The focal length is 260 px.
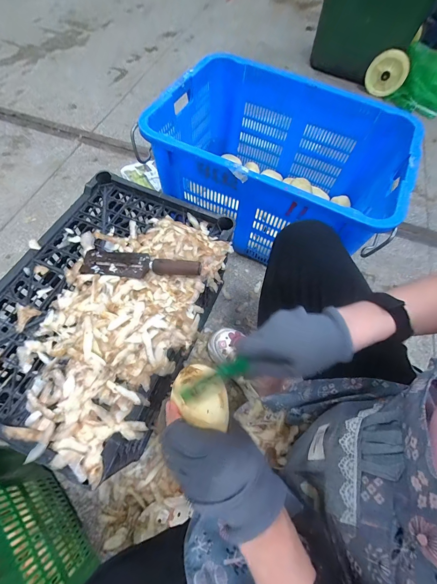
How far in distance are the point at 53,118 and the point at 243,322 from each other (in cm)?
122.1

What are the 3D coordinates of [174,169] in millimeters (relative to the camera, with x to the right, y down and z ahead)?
(-117, -327, 708)

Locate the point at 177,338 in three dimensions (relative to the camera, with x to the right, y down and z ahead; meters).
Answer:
(-0.076, 0.085, 0.490)

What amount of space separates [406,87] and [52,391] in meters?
1.678

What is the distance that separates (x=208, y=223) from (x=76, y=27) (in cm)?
171.3

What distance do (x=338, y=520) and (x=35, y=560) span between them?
0.447 meters

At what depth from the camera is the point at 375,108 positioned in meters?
0.698

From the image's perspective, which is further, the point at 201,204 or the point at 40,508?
the point at 201,204

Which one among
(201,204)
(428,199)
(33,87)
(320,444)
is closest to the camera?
(320,444)

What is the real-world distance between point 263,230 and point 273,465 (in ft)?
1.818

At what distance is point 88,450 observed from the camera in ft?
1.299

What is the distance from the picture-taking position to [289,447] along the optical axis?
0.449 metres

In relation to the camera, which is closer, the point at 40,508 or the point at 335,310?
the point at 335,310

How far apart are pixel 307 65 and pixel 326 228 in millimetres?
1242

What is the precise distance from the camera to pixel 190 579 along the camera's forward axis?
0.892 ft

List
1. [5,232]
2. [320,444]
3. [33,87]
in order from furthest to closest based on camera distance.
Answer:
[33,87], [5,232], [320,444]

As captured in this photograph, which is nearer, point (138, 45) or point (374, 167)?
point (374, 167)

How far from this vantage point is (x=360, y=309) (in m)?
0.304

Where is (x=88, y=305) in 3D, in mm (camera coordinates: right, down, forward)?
(-243, 25, 495)

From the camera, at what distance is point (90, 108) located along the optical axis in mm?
1175

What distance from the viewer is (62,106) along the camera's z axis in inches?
46.76

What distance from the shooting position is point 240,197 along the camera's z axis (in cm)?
67.6

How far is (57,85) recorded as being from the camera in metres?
1.236
